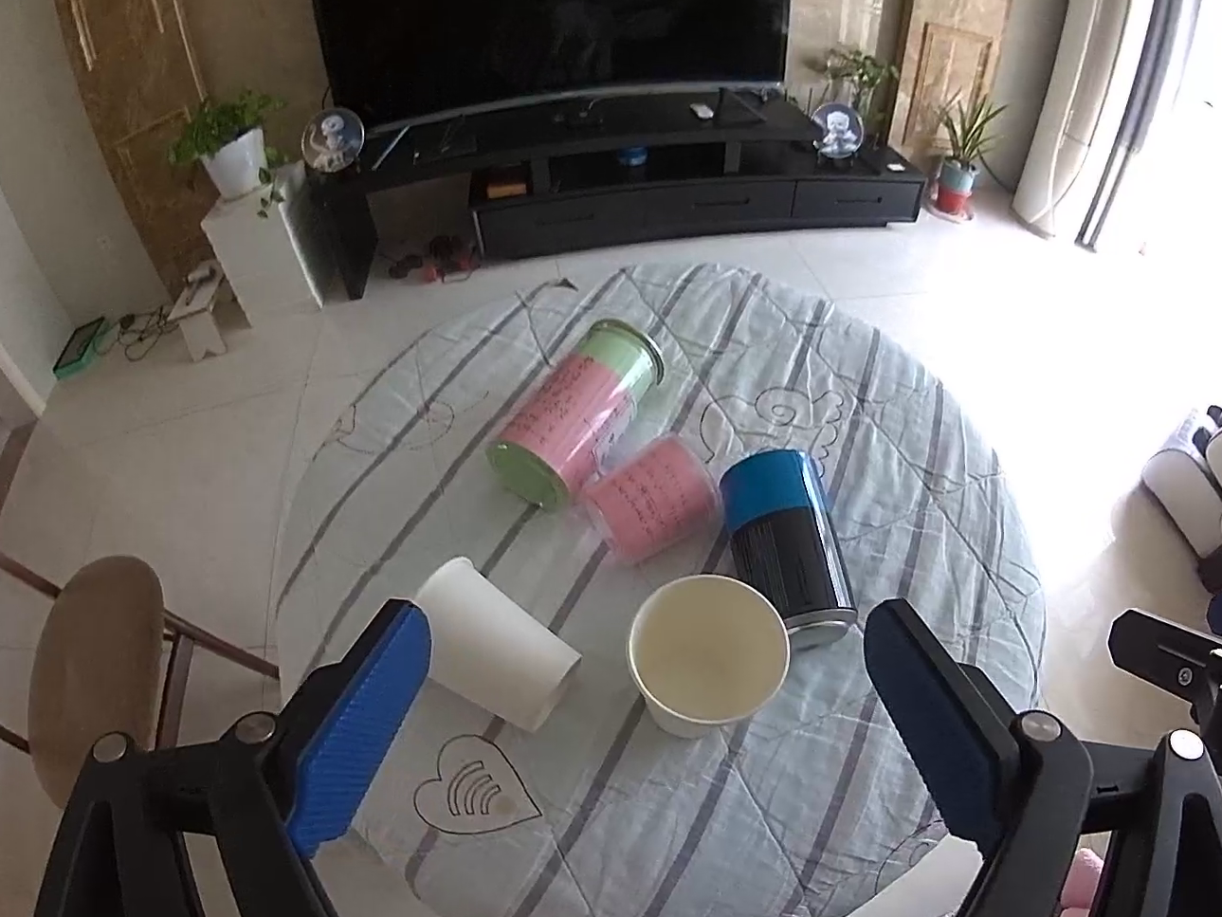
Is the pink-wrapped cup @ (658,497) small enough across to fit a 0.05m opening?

No

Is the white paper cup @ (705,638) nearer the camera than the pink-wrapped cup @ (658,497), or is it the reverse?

The white paper cup

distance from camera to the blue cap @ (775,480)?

0.337m

